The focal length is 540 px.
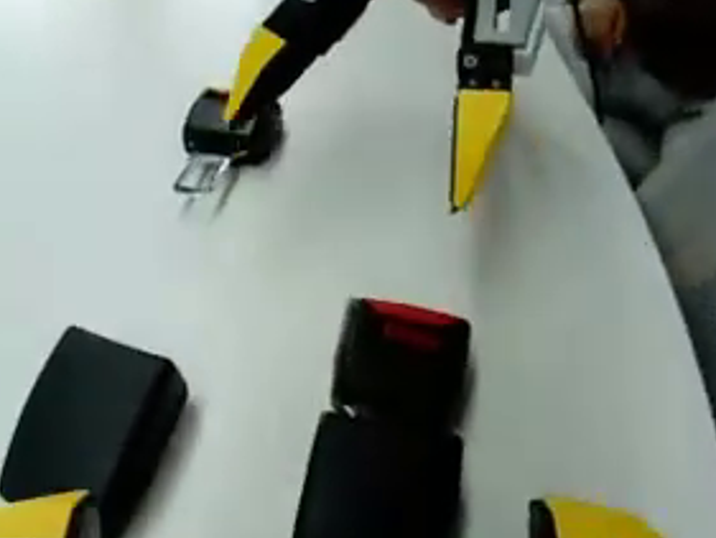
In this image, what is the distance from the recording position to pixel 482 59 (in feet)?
0.674

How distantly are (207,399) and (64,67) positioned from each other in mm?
319

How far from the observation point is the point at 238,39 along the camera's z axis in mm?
393

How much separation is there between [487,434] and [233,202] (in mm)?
169

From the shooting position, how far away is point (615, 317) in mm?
241

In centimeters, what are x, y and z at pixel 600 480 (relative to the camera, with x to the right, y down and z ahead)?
(9.8, 8.5, 18.8)

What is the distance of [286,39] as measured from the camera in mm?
223

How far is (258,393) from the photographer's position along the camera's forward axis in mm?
205

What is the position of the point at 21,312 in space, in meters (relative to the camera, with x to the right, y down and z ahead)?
(-0.156, 0.023, 0.216)

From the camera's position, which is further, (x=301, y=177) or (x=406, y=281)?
(x=301, y=177)

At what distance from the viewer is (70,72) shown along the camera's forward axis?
1.169 feet

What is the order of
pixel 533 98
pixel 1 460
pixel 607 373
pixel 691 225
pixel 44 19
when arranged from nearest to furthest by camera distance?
pixel 1 460 < pixel 607 373 < pixel 691 225 < pixel 533 98 < pixel 44 19

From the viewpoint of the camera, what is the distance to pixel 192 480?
0.179m

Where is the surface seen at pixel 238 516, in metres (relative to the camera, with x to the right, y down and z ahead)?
(-0.040, 0.088, 0.173)

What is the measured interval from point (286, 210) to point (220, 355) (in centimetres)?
8.9

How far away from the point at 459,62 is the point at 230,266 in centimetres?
13.7

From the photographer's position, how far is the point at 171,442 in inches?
7.38

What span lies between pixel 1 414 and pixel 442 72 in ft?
1.154

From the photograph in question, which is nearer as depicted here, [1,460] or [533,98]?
[1,460]

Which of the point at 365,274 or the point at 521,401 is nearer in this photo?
the point at 521,401

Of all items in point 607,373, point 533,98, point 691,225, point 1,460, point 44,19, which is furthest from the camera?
point 44,19

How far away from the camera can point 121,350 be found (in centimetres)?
17.8

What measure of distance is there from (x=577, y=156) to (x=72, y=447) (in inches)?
12.46
